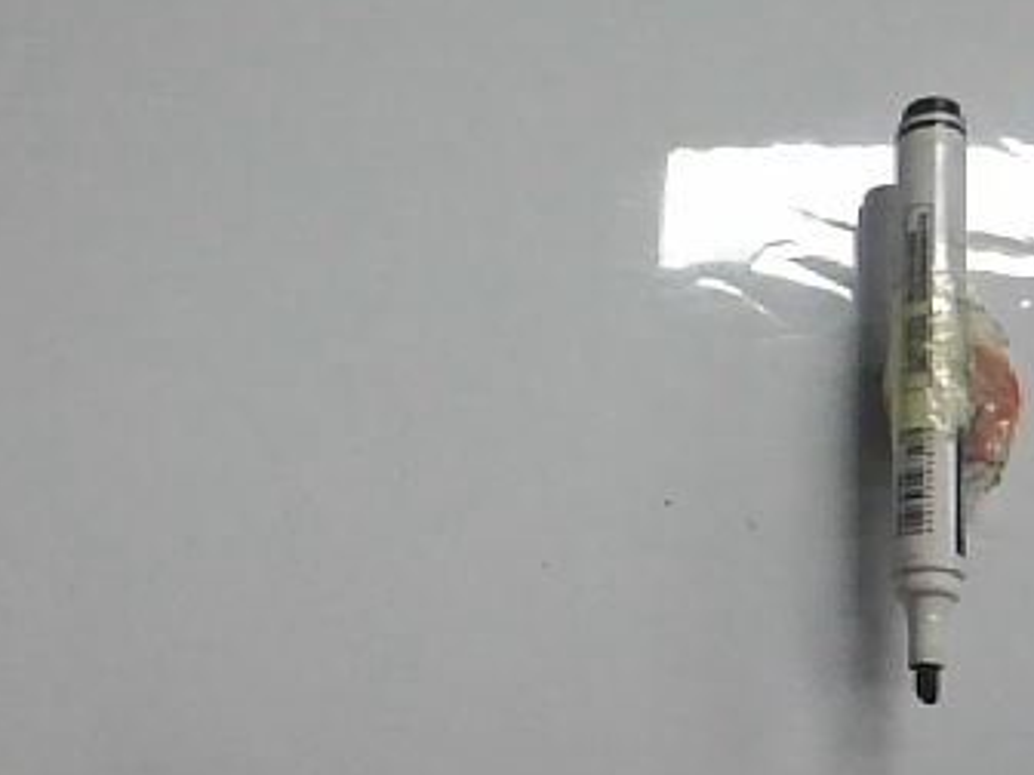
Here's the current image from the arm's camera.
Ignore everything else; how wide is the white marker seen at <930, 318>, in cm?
1.6 cm
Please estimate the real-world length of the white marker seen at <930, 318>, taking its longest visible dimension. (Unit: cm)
13.5 cm
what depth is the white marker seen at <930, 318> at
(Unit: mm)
320 mm
